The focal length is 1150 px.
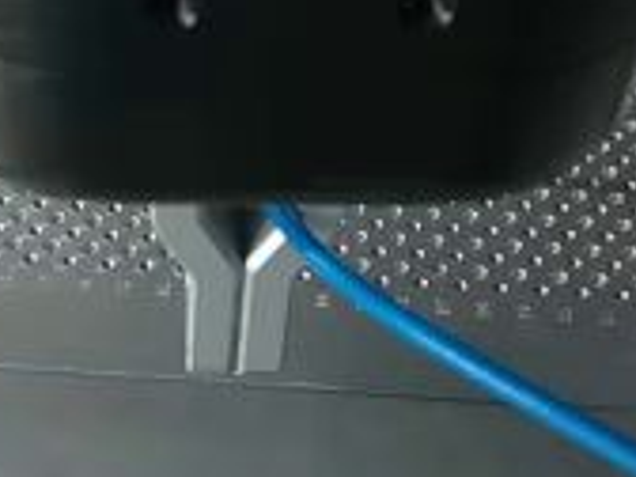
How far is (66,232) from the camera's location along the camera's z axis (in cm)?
58.9

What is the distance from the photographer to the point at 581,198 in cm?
65.4

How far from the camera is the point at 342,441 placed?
52.4 centimetres

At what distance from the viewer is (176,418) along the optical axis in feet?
1.706

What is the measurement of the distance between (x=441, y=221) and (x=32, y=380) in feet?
0.777

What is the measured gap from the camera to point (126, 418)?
1.694 feet

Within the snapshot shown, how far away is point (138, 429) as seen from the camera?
1.682 feet

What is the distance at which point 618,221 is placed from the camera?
64.6 centimetres

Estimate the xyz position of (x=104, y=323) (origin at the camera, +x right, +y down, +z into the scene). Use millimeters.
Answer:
(-104, 41, 551)

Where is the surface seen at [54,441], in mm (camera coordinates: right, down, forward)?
(-117, 91, 502)

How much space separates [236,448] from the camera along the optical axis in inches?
20.20

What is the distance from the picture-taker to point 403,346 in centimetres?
56.6

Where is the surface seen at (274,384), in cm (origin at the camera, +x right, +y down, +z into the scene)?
(-2.0, 6.8, 54.0)
